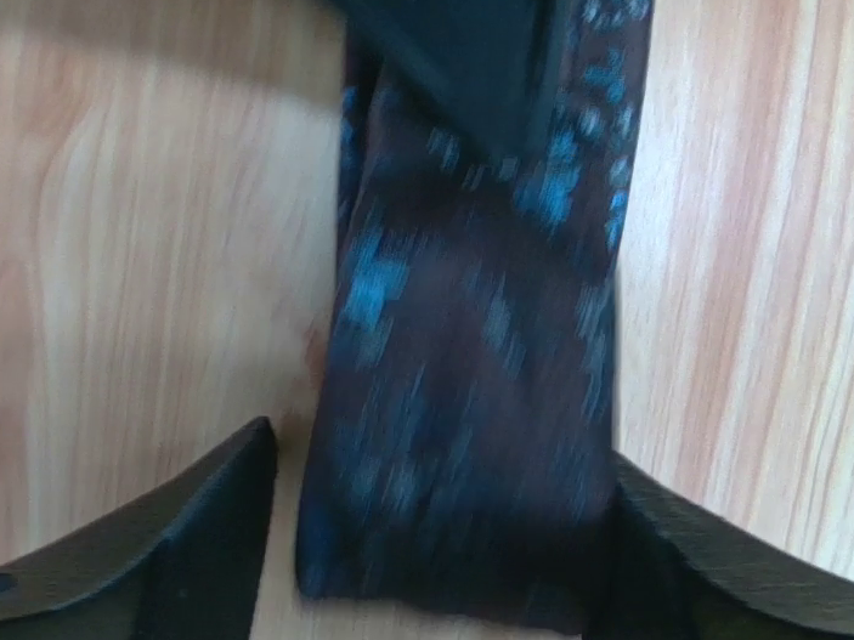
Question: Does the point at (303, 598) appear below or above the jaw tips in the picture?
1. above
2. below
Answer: 2

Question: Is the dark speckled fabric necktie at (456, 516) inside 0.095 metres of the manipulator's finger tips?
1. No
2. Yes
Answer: 2

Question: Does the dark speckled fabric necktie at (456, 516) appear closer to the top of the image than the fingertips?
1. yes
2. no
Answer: 2

